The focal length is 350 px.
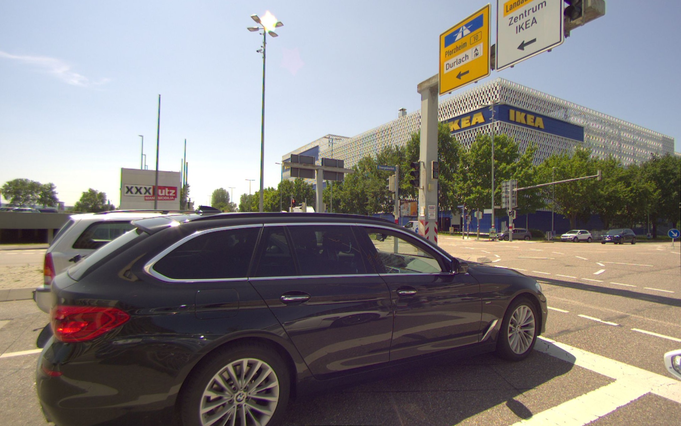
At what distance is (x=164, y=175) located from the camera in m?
33.6

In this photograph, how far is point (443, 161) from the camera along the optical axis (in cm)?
5957

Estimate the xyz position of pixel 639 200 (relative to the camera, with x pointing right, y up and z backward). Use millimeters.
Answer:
(46554, 2282, -54819)

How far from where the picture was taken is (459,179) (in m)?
53.8

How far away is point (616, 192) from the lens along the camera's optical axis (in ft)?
170

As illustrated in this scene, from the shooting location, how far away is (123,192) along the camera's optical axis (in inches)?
1270

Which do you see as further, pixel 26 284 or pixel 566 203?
pixel 566 203

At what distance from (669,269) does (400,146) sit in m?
67.4

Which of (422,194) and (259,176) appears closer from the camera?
(422,194)

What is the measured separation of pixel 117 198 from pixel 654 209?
87982mm

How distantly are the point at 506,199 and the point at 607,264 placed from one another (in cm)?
2747

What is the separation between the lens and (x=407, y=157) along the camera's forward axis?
66152 mm

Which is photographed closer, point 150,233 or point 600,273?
point 150,233

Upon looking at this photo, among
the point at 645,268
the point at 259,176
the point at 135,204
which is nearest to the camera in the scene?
the point at 645,268

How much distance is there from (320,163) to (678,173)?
246 feet

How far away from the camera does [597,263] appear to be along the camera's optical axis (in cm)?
1200

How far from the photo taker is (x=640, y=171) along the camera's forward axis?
67.6 metres

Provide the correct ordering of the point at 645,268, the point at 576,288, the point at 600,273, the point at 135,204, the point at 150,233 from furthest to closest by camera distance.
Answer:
the point at 135,204
the point at 645,268
the point at 600,273
the point at 576,288
the point at 150,233

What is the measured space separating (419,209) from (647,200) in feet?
211

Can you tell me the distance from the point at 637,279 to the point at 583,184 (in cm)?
4801

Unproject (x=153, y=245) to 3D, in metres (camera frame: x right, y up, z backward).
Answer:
(-1.14, -0.18, -2.10)

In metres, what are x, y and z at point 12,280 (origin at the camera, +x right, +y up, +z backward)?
(-6.14, -1.17, -6.49)

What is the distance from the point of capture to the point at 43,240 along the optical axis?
4461mm
